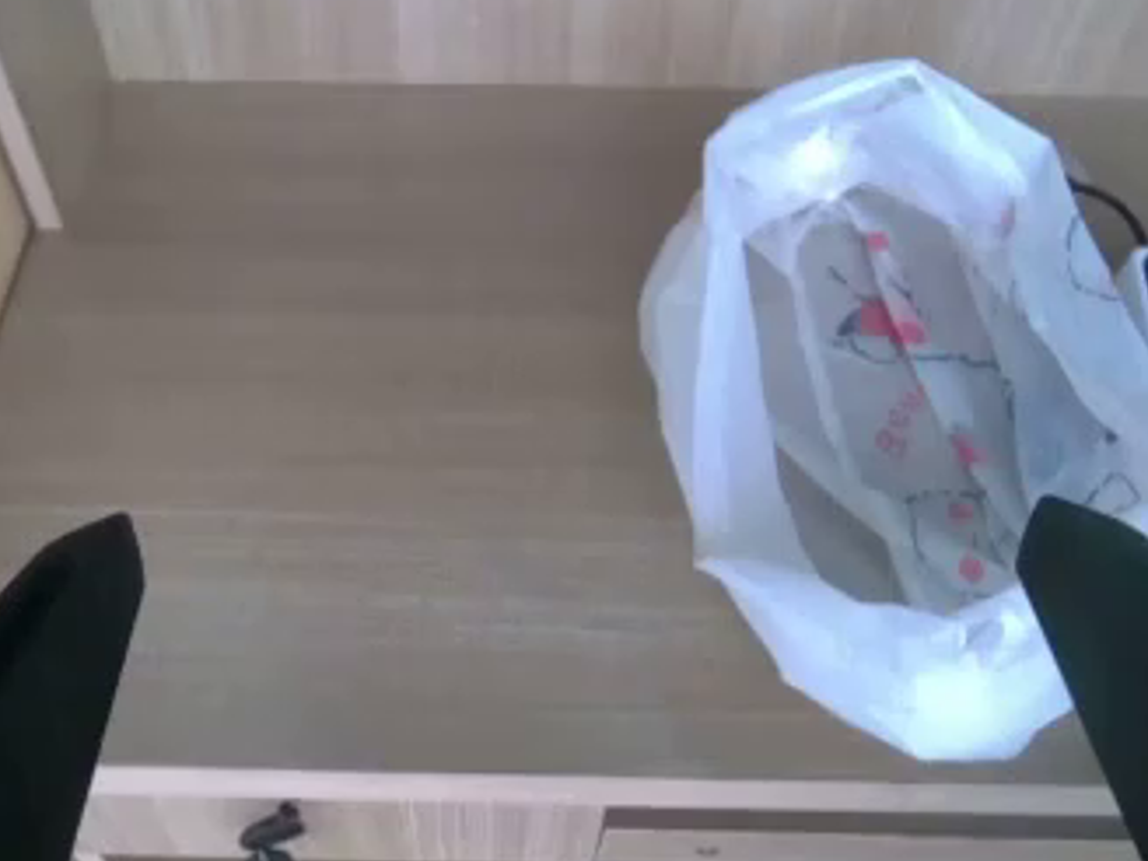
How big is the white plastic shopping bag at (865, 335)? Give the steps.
Actual span ≈ 29.0 cm
Endpoints: (753, 107), (1052, 716)
Span in the image = √((1052 − 753)² + (716 − 107)²) = 678 px
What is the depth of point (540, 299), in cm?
60.5
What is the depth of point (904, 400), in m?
0.560
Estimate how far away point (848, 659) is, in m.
0.393
